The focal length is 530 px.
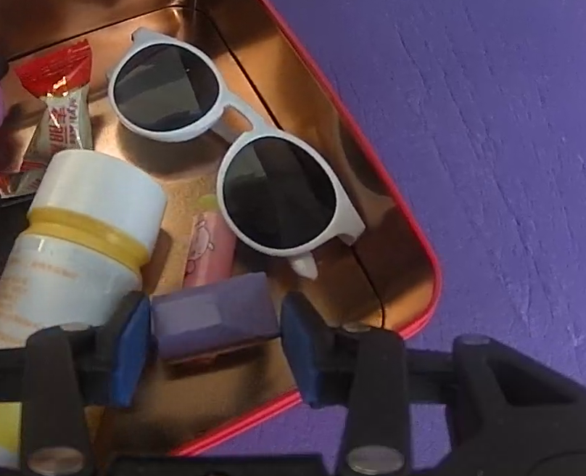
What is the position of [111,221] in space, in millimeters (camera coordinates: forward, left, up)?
(155, 54, 4)

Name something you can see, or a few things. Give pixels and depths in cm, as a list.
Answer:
- small purple box (215, 314): 14.2 cm

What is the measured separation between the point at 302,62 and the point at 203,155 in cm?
6.1

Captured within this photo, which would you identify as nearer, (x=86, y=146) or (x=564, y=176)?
(x=86, y=146)

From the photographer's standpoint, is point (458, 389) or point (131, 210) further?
point (131, 210)

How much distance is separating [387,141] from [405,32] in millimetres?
75

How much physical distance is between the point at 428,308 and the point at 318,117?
77 mm

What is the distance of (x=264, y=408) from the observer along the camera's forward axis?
13.7cm

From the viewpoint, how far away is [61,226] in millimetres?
154

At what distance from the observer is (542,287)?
240 mm

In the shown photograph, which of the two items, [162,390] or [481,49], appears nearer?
[162,390]

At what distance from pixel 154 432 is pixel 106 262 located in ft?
0.222

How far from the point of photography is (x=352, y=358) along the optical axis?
103 mm

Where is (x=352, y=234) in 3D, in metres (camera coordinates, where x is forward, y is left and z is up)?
(0.196, -0.022, 0.001)

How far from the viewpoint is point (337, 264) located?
21.3cm

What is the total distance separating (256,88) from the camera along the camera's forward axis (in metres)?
0.225

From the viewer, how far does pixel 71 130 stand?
0.188m

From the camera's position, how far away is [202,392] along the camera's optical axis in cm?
18.7
